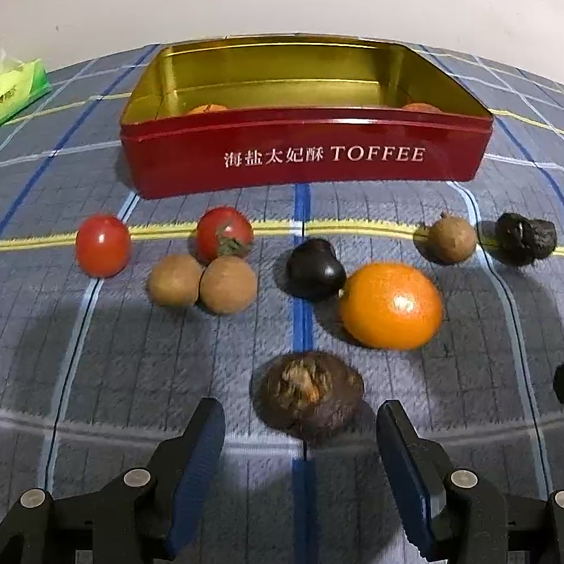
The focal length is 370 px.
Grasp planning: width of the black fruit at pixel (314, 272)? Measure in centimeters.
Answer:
2.4 cm
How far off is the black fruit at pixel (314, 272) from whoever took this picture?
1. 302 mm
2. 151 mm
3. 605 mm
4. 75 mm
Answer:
2
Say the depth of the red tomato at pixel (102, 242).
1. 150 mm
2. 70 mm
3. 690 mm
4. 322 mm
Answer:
1
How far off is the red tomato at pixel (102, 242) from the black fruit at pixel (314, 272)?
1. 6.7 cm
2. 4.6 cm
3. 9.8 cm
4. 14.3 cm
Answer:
3
